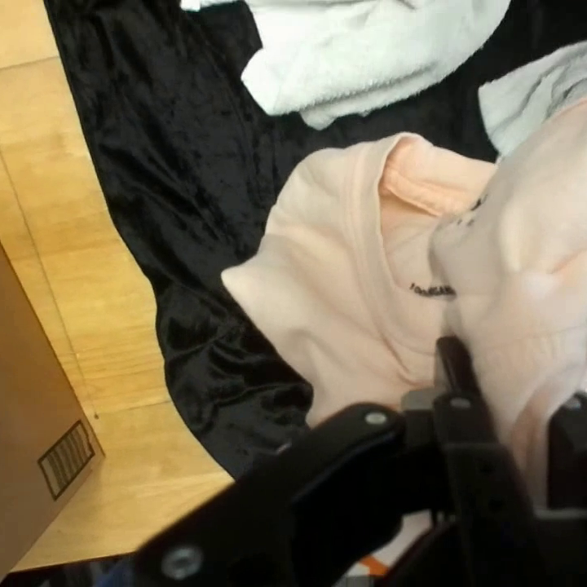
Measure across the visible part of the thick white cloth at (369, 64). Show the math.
True size ≈ 16.0 cm
Endpoints: (247, 64), (461, 64)
Apparent size = 461 − 247 = 214 px
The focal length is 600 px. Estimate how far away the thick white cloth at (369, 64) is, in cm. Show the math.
Distance = focal length × true size / apparent size = 600 × 16.0 / 214 = 44.9 cm
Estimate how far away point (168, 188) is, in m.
0.494
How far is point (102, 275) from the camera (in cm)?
51.5
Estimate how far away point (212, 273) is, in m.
0.510
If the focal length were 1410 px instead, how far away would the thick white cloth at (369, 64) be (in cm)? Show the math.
Distance = focal length × true size / apparent size = 1410 × 16.0 / 214 = 105.4 cm
